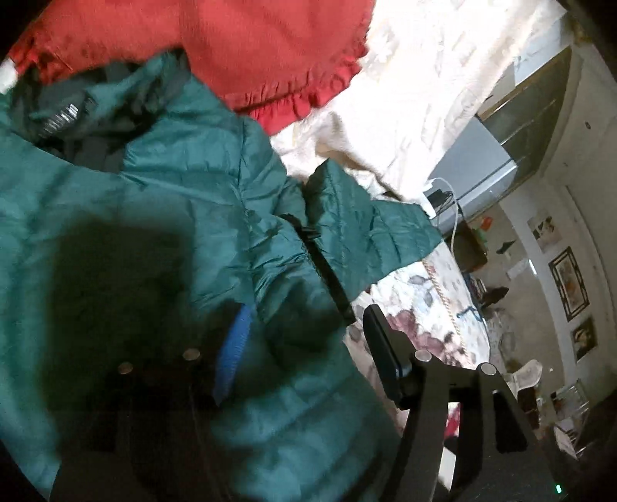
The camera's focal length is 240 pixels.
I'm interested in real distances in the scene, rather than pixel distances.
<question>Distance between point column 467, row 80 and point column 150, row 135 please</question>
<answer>0.902 meters</answer>
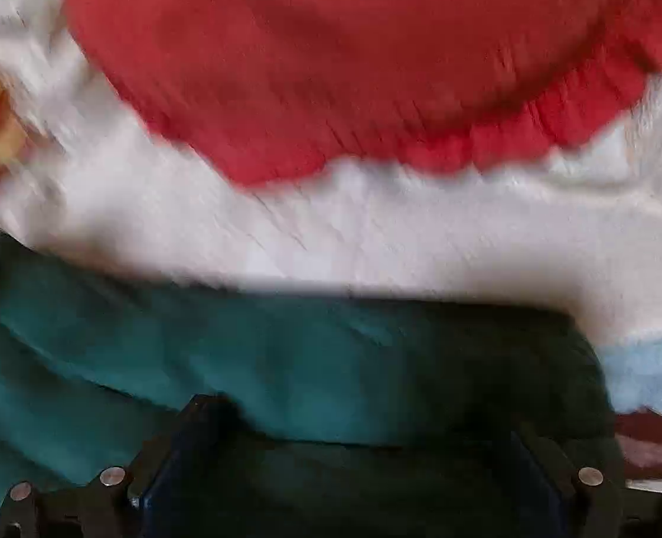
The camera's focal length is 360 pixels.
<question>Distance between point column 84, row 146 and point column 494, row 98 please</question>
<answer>0.376 meters</answer>
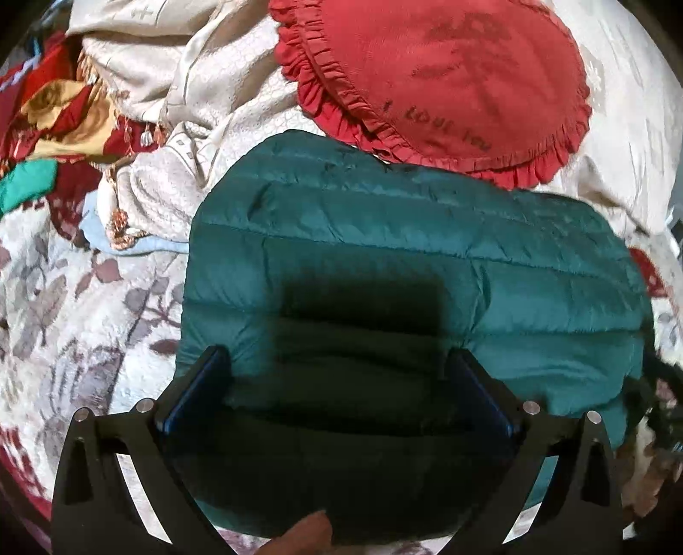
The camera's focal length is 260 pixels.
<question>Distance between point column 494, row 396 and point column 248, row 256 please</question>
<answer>0.120 meters</answer>
